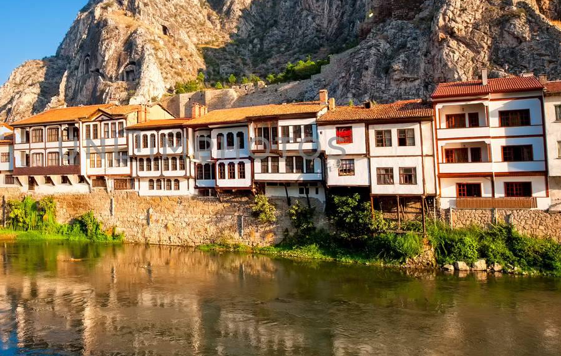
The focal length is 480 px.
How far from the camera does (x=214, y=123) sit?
39.2 metres

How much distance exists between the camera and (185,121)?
41.8 metres

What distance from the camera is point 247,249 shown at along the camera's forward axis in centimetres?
3819

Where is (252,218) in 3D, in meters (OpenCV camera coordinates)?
(-2.44, 3.20, 39.10)

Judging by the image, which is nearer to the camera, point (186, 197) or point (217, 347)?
point (217, 347)

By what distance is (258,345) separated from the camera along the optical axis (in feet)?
66.6

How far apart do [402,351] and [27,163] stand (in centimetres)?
4163

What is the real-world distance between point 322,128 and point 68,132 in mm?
26021

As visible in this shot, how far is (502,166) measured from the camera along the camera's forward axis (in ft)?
110

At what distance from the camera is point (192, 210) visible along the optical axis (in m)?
40.8

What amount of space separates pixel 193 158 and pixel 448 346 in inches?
1019

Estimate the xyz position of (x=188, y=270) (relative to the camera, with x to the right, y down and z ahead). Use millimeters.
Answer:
(-6384, 6322, 32720)

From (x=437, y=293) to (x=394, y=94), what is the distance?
35.4m

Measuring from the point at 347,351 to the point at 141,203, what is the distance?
27.2 meters

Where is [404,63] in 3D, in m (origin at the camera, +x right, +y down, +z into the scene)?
(14.33, -13.80, 59.70)

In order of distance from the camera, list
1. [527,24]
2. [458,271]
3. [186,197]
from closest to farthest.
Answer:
[458,271]
[186,197]
[527,24]

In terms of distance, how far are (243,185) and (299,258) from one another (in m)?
7.46

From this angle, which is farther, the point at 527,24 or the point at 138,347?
the point at 527,24

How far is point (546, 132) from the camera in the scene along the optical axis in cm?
3258

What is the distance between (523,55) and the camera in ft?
175

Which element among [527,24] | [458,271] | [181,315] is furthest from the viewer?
[527,24]

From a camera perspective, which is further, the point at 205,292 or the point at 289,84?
the point at 289,84

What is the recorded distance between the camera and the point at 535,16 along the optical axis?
54.9 m
